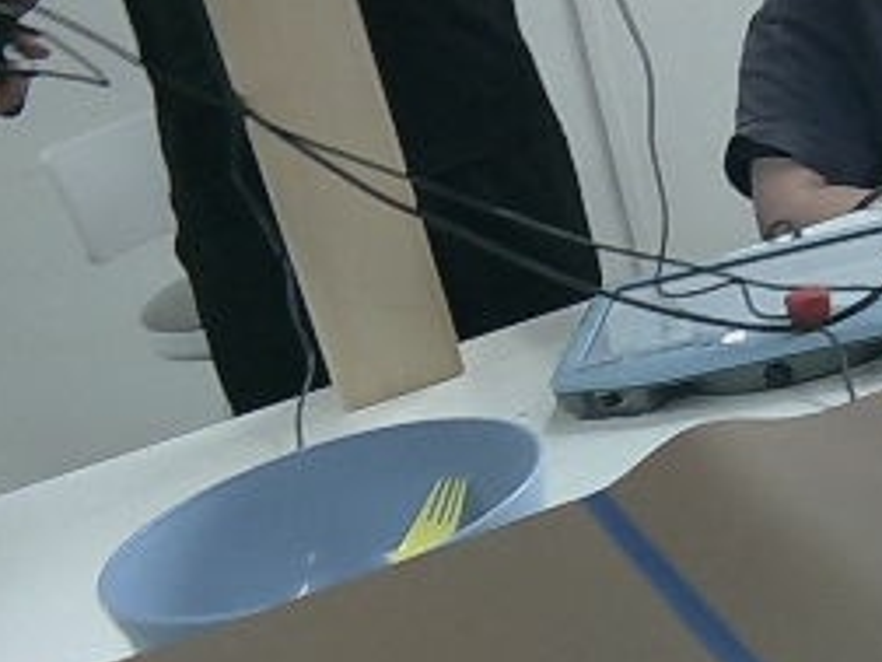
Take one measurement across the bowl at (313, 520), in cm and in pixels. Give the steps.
Physical size ≈ 21.5 cm
Edge pixels: (99, 596), (537, 437)
Size in the image = √((537 - 99)² + (596 - 437)²) = 466 px
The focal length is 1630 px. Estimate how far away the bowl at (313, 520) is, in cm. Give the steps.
Depth = focal length × physical size / size in the image = 1630 × 21.5 / 466 = 75.2 cm
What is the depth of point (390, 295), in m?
1.062
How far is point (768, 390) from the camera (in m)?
0.954
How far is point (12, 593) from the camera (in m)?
1.043
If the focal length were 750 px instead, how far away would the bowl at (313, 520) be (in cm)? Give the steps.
Depth = focal length × physical size / size in the image = 750 × 21.5 / 466 = 34.6 cm
